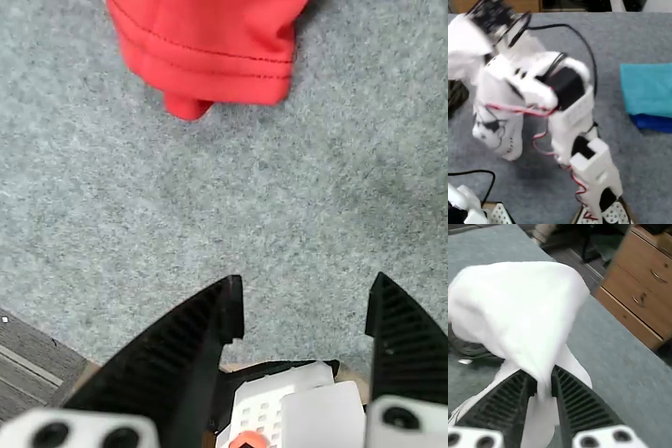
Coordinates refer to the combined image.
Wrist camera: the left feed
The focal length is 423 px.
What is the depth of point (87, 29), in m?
0.182
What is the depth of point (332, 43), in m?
0.180
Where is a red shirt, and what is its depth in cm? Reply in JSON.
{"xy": [208, 42], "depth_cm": 14.8}
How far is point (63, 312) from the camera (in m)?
0.239
